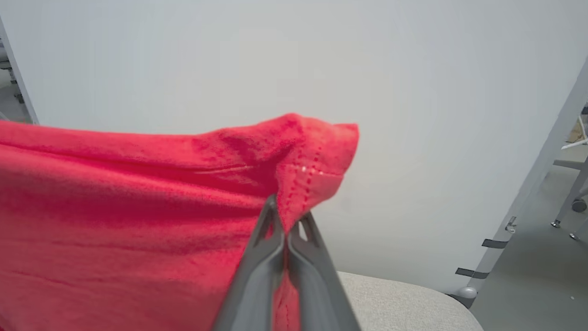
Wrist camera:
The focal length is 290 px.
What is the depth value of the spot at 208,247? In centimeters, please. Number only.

11.7

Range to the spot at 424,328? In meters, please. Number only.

0.438

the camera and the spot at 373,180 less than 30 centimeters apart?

No

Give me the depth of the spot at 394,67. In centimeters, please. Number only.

50.2

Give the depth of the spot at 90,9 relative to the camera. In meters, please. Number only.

0.579

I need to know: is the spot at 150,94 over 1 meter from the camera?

No

